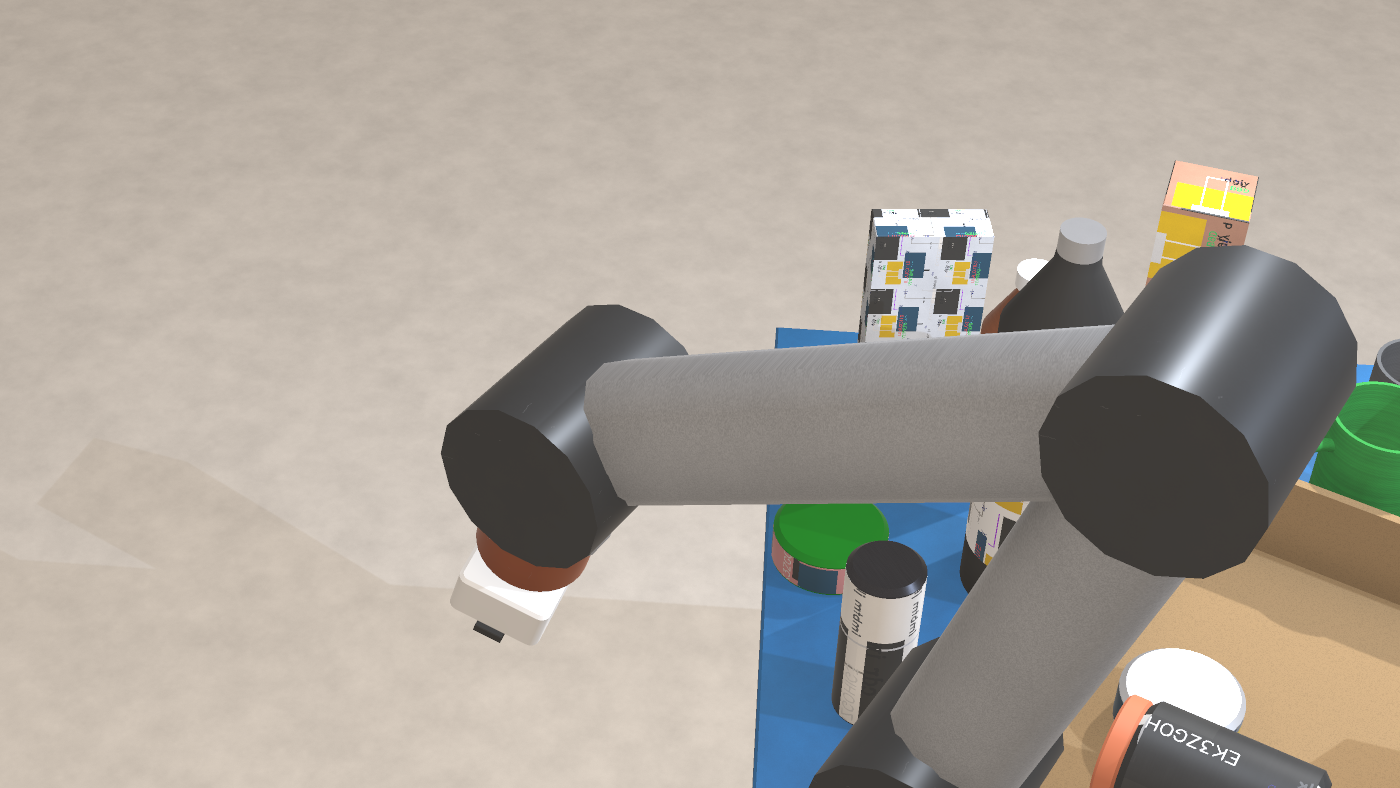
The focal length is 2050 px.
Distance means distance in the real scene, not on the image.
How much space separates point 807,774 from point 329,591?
145.7 centimetres

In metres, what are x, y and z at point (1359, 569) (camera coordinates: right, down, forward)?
(0.483, 0.129, 1.505)

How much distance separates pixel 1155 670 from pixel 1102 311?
0.835ft

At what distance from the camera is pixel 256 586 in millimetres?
2713

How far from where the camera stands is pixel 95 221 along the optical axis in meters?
3.34

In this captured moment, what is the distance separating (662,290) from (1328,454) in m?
1.83

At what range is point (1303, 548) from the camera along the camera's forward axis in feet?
4.99

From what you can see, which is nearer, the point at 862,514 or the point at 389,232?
the point at 862,514

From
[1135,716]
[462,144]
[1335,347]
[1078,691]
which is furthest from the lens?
[462,144]

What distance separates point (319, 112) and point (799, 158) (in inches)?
33.46

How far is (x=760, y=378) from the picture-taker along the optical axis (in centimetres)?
102.3

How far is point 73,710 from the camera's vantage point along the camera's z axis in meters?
2.54

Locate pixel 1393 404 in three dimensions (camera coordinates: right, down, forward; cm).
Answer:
(51.9, 0.8, 153.8)

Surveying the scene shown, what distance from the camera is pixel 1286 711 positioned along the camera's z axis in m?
1.42

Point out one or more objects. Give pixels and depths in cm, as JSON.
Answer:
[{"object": "box", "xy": [925, 273], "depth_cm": 158.8}]

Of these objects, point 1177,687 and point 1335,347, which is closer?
point 1335,347

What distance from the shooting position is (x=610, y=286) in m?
3.25

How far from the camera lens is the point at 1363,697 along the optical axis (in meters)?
1.43
